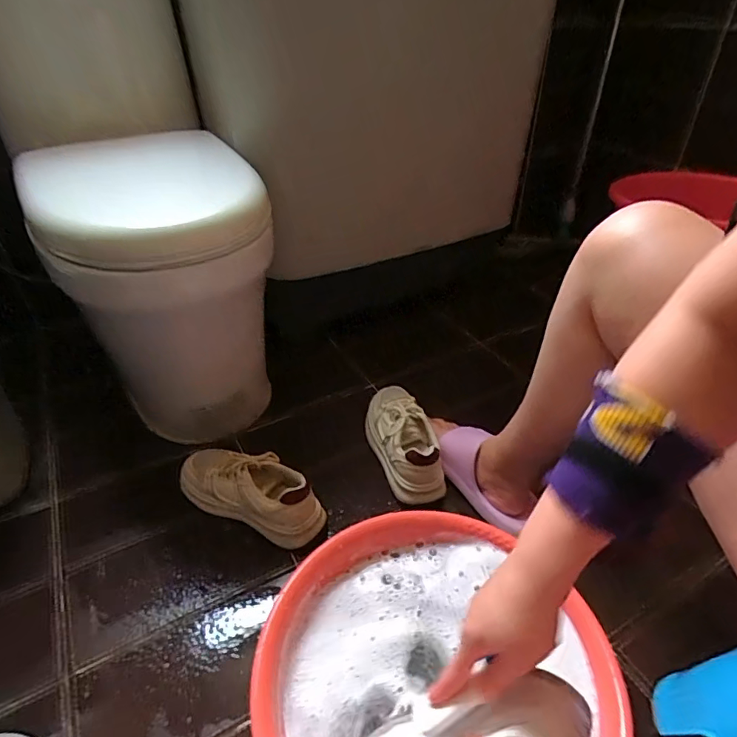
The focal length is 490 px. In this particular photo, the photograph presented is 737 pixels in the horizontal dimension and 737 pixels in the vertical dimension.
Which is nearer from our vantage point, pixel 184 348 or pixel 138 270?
pixel 138 270

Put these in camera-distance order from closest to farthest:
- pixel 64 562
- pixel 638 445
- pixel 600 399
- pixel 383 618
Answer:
pixel 638 445 → pixel 600 399 → pixel 383 618 → pixel 64 562

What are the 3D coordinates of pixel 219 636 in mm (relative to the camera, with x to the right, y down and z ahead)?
(-192, 345, 626)

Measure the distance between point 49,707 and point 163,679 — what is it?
129mm

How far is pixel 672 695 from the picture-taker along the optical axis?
54.5 centimetres

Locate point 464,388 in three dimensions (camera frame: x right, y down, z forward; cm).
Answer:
(21.0, 4.4, 106.2)

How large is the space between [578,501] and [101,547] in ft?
2.256

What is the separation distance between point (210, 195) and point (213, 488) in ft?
2.040

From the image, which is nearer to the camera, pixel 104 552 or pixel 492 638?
pixel 492 638

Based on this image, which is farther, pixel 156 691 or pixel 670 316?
pixel 156 691

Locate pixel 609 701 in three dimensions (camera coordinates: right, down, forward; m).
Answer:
(0.232, 0.320, 0.468)

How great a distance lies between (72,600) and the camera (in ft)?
2.179

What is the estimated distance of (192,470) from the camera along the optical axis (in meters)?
0.771

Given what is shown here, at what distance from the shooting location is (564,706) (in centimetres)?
40.3

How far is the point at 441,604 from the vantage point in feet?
1.875

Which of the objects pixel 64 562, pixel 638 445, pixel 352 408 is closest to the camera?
pixel 638 445

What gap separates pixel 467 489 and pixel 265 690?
1.390 feet

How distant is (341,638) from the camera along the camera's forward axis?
21.78 inches

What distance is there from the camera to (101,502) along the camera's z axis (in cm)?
82.7

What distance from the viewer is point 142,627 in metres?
0.641

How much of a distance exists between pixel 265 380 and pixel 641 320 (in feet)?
2.026

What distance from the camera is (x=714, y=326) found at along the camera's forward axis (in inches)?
11.66

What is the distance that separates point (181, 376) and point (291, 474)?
0.244m
